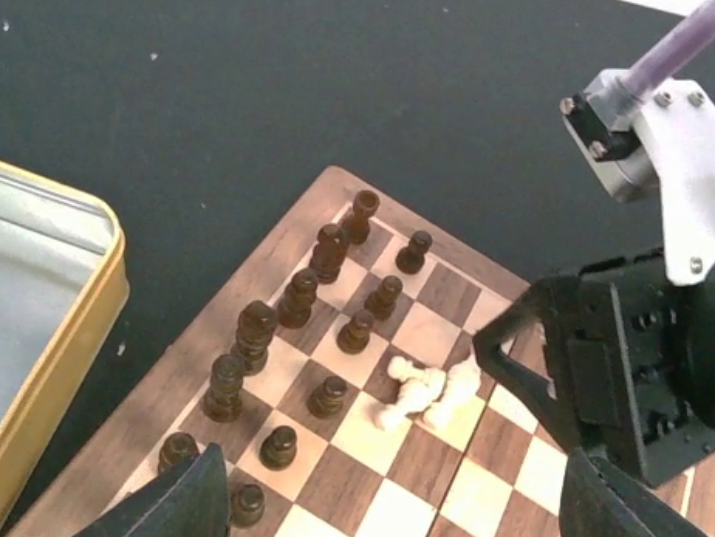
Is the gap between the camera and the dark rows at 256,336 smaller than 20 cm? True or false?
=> False
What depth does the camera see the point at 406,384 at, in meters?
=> 0.288 m
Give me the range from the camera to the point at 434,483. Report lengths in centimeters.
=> 27.9 cm
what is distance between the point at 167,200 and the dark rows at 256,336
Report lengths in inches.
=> 5.3 in
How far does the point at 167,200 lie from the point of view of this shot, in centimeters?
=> 34.9 cm
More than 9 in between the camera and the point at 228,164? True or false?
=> True
